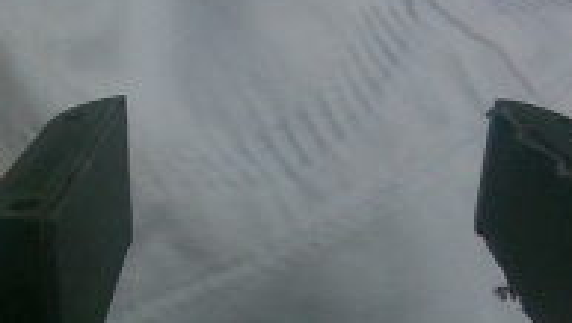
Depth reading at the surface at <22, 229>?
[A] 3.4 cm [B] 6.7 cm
[B] 6.7 cm
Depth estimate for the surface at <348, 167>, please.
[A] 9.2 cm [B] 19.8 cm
[B] 19.8 cm
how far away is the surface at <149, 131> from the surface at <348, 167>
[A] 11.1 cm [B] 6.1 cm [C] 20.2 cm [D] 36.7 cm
[B] 6.1 cm
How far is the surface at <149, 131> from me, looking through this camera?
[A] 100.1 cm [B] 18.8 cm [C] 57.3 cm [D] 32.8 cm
[B] 18.8 cm
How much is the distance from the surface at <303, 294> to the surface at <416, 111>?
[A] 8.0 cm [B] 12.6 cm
[A] 8.0 cm
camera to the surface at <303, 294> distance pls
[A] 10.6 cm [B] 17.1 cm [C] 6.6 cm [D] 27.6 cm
[B] 17.1 cm
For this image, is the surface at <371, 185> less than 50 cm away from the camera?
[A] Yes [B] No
[A] Yes
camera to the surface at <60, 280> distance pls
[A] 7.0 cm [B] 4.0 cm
[A] 7.0 cm
